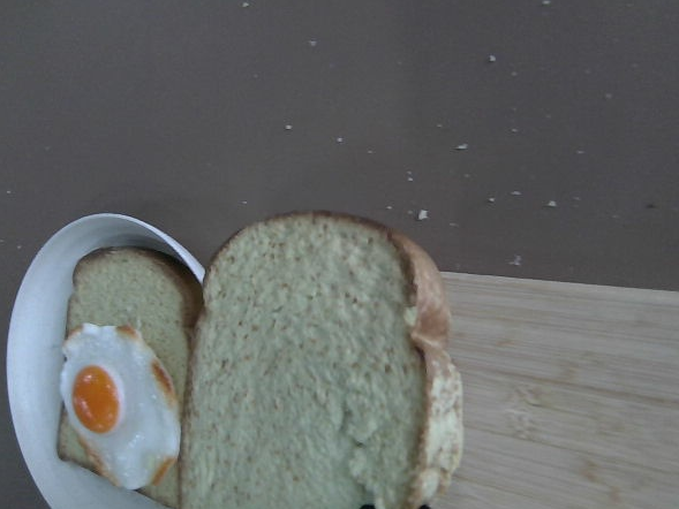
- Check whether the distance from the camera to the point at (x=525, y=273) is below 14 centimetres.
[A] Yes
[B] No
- [B]
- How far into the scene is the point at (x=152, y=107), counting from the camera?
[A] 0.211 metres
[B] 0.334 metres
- [B]
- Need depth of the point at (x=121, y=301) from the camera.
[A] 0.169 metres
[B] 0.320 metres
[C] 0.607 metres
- [B]
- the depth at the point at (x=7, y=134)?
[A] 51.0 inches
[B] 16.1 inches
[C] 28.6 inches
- [B]
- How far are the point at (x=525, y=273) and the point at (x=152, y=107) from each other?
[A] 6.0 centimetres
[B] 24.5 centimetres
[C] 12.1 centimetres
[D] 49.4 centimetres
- [B]
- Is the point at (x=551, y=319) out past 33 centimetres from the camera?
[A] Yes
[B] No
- [B]
